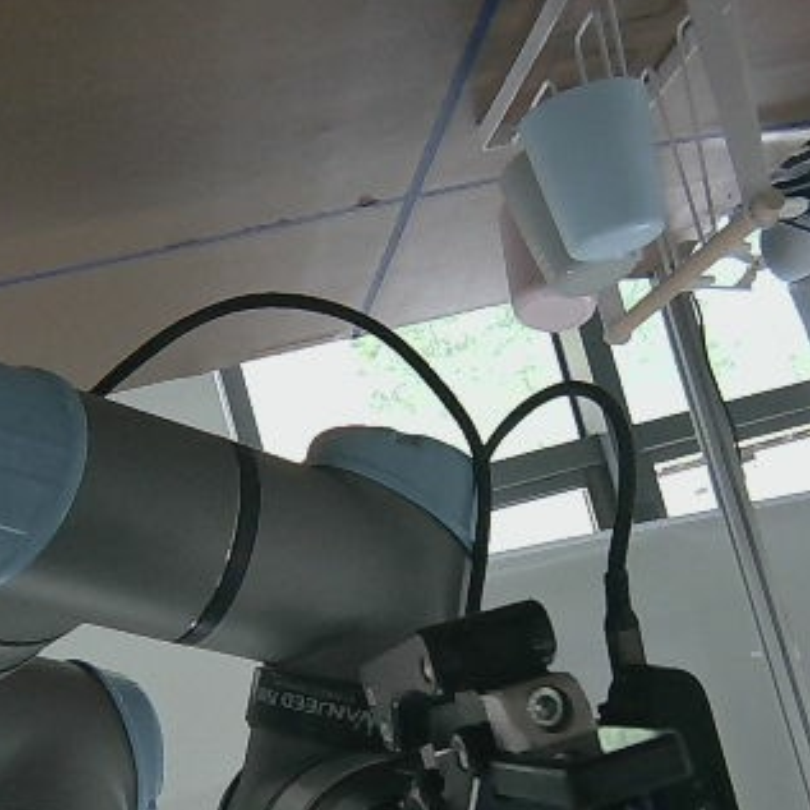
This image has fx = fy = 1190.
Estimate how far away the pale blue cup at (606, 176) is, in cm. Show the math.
Real span ≈ 9.4 cm
Edges: (573, 91), (636, 250)
Span in pixels = √((636 − 573)² + (250 − 91)²) = 171 px
Depth = focal length × real span / span in pixels = 1190 × 9.4 / 171 = 65.4 cm
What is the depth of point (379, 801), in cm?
34.8
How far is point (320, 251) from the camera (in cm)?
104.9
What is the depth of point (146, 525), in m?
0.39
